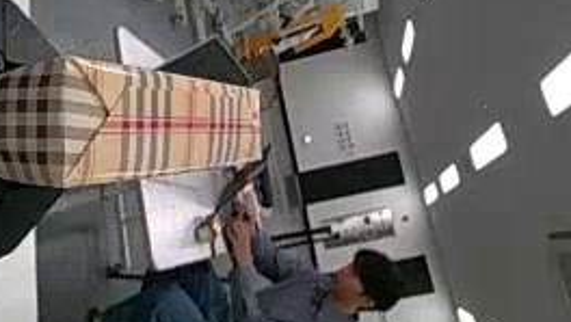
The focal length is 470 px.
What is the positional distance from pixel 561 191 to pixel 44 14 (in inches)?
145.50

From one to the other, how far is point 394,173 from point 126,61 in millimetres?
7473

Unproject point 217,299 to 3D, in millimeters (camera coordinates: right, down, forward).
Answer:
(-268, 534, 1856)

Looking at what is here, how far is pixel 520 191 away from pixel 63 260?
3995 millimetres

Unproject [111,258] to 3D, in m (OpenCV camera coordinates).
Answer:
(-0.815, 0.452, 2.186)

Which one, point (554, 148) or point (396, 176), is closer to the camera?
point (554, 148)

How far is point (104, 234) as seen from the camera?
2.186 m

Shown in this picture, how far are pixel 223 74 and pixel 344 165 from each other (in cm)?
705.3

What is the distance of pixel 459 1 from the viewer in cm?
471.5

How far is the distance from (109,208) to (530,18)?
317.1 centimetres

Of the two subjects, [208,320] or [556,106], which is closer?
[208,320]

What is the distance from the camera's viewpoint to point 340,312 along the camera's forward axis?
1813 millimetres

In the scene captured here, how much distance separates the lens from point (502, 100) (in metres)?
4.330

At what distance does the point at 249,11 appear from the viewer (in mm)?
5482

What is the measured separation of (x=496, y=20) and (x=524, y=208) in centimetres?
172.5

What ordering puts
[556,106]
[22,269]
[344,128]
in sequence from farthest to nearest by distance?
[344,128] → [556,106] → [22,269]

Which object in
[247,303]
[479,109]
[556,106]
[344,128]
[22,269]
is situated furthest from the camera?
[344,128]

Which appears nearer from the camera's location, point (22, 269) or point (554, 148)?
point (22, 269)

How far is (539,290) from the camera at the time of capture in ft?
14.991

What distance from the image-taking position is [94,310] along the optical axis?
1958mm

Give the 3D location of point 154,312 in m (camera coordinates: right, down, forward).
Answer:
(-0.428, 0.491, 1.545)

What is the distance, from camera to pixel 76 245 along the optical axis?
1.954 m

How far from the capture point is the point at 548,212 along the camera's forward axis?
399.8 cm
